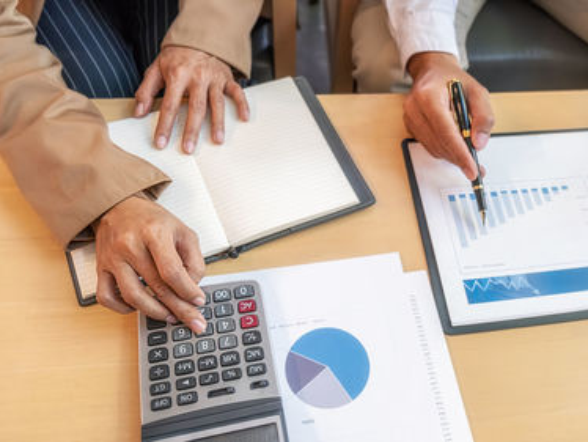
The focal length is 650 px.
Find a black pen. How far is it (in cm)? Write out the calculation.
Position in the image: (466, 136)
Opposite edges: (453, 81), (486, 221)
Apparent span = sqrt((486 - 453)^2 + (221 - 81)^2) = 144 px
Real span: about 14.4 cm
Depth = focal length * real span / apparent span = 650 * 14.4 / 144 = 65.0 cm
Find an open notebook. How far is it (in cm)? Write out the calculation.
Position in the image: (247, 175)
Opposite edges: (68, 254), (341, 143)
Apparent span = sqrt((341 - 68)^2 + (254 - 143)^2) = 295 px
Real span: about 28.1 cm
Depth = focal length * real span / apparent span = 650 * 28.1 / 295 = 61.9 cm
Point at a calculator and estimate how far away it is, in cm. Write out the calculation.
Position in the image: (211, 373)
Opposite edges: (189, 439), (246, 280)
Apparent span = sqrt((246 - 189)^2 + (439 - 280)^2) = 169 px
Real span: about 13.4 cm
Depth = focal length * real span / apparent span = 650 * 13.4 / 169 = 51.5 cm
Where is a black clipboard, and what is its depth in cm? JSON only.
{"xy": [557, 316], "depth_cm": 59.4}
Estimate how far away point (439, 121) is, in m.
0.65
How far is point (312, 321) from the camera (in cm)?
56.1
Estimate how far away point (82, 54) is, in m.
0.77
